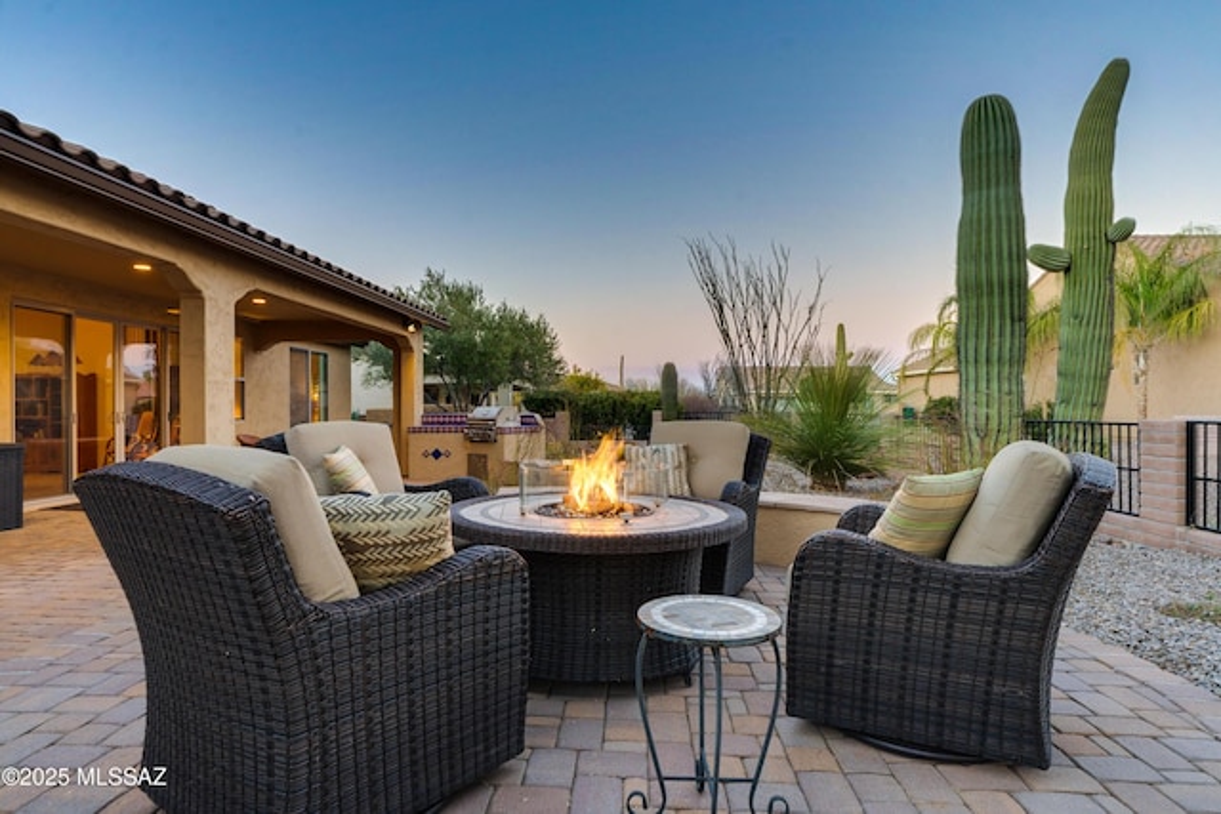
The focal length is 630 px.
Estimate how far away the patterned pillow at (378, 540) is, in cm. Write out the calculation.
Opposite edges: (320, 503), (452, 503)
Real span ~ 33.3 cm
Apparent span = 452 - 320 = 132 px
Depth = focal length * real span / apparent span = 630 * 33.3 / 132 = 158.9 cm
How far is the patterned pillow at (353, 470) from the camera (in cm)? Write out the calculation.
Opposite edges: (342, 446), (367, 495)
Real span ~ 24.7 cm
Apparent span = sqrt((367 - 342)**2 + (495 - 446)**2) = 55 px
Depth = focal length * real span / apparent span = 630 * 24.7 / 55 = 282.9 cm
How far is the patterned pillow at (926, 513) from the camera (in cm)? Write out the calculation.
Opposite edges: (974, 468), (925, 558)
Real span ~ 32.0 cm
Apparent span = sqrt((974 - 925)**2 + (558 - 468)**2) = 102 px
Depth = focal length * real span / apparent span = 630 * 32.0 / 102 = 197.6 cm
